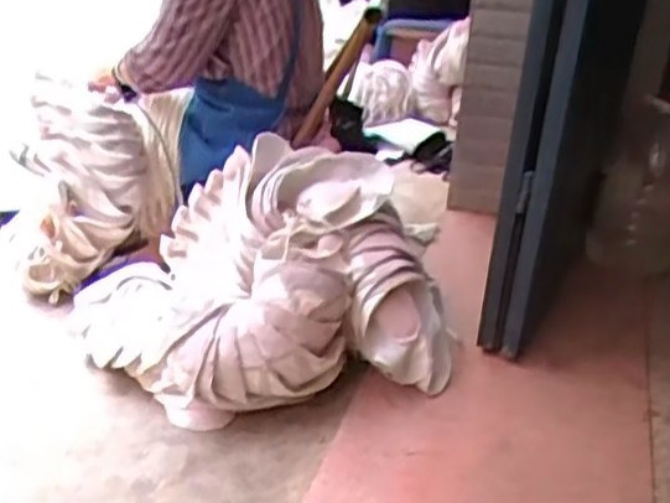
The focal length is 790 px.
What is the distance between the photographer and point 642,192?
1.858 m

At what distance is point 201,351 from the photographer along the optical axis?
130.8 cm

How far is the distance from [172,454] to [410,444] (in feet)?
1.330

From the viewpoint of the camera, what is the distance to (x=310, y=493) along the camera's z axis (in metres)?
1.227

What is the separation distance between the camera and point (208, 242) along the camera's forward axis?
147.6 cm

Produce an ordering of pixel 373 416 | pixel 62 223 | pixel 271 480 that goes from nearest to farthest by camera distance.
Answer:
1. pixel 271 480
2. pixel 373 416
3. pixel 62 223

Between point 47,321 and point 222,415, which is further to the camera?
point 47,321

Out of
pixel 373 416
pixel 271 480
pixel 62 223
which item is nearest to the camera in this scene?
pixel 271 480

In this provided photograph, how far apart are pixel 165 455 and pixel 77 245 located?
549 mm

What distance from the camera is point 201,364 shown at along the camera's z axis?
1297 mm

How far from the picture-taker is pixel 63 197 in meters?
1.663

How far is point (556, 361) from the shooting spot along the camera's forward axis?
169.0 centimetres

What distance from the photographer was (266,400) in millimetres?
1386

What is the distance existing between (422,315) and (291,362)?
0.297m

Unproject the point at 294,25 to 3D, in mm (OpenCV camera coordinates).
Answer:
(-87, -478, 1675)

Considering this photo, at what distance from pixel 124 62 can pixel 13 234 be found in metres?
0.468

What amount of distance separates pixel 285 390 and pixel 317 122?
0.732 meters

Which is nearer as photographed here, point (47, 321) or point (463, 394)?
point (463, 394)

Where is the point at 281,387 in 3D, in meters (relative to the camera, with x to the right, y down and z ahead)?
(-0.092, 0.234, 1.357)

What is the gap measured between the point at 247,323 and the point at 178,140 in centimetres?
61.8

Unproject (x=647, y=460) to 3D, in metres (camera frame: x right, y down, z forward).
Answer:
(0.528, 0.353, 1.341)

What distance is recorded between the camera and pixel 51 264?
175.0cm

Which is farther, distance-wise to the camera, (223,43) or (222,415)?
(223,43)
